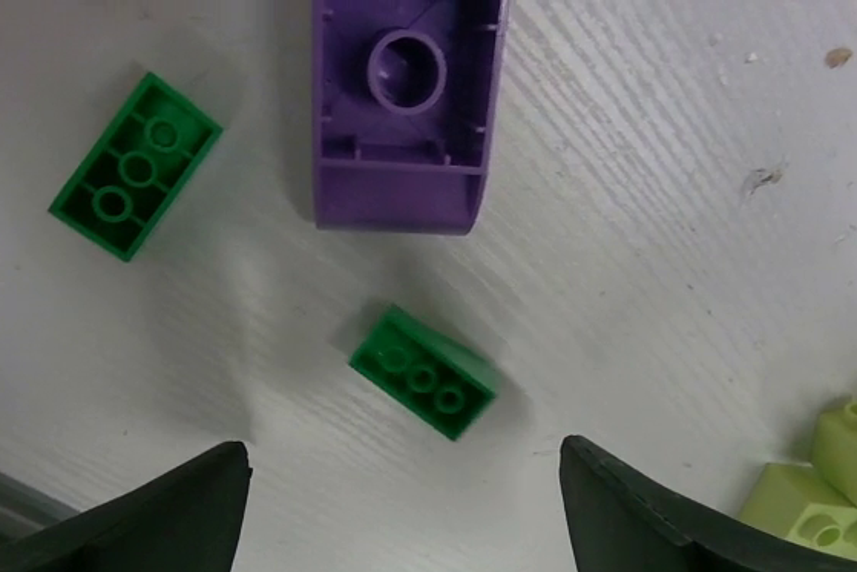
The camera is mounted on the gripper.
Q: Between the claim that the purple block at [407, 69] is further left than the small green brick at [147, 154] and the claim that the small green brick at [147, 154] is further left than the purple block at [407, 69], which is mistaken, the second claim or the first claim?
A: the first claim
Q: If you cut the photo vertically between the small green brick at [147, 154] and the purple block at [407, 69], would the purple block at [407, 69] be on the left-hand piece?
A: no
